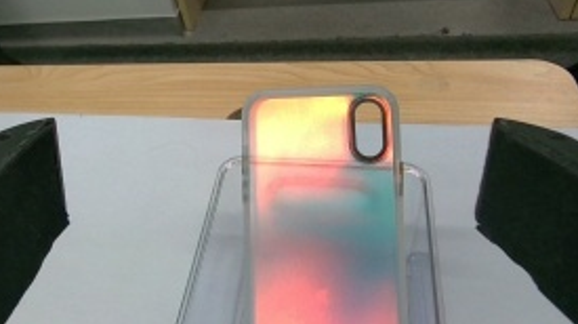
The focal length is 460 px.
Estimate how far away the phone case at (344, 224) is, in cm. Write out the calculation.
Real span ≈ 7.0 cm
Edge pixels: (247, 229), (403, 221)
Span in the image = √((403 - 247)² + (229 - 221)²) = 156 px
Distance from the camera = focal length · real span / span in the image = 460 · 7.0 / 156 = 20.6 cm
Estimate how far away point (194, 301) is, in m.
0.19
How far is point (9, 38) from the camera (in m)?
1.77
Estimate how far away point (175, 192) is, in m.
0.32
